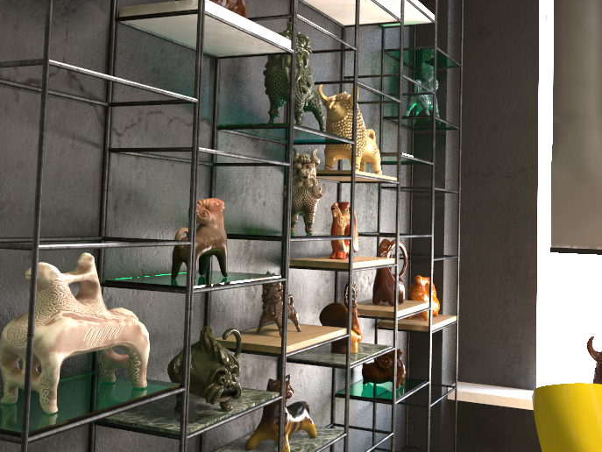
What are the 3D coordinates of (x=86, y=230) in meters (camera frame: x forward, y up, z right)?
(1.91, -0.01, -0.52)

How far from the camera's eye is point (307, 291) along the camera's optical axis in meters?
3.05

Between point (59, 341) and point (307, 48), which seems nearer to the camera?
point (59, 341)

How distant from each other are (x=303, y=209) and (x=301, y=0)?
894mm

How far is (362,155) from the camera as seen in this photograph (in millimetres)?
3052

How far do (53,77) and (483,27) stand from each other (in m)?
3.13

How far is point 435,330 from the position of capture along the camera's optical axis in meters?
3.71

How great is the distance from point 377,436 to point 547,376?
4.06ft

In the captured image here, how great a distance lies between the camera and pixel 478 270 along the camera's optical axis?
436cm

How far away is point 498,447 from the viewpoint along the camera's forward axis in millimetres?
4319

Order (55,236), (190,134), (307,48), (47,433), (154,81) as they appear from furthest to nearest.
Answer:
(307,48)
(190,134)
(154,81)
(55,236)
(47,433)

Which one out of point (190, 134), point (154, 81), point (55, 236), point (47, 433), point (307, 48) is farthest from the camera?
point (307, 48)

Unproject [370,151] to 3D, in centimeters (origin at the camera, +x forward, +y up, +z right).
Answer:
(306, 29, 27)

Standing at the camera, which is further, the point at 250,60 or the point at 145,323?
the point at 250,60

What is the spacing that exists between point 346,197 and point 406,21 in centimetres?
93

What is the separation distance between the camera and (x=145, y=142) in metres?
2.10

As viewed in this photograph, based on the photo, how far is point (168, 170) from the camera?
2197 millimetres

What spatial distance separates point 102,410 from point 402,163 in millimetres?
2369

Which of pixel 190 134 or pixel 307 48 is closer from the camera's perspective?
pixel 190 134

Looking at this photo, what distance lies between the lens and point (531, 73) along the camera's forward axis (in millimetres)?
4222

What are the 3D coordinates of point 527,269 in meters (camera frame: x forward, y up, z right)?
(4.24, -0.23, 1.23)

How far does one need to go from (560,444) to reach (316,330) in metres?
0.98

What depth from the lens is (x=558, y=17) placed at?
13.7ft
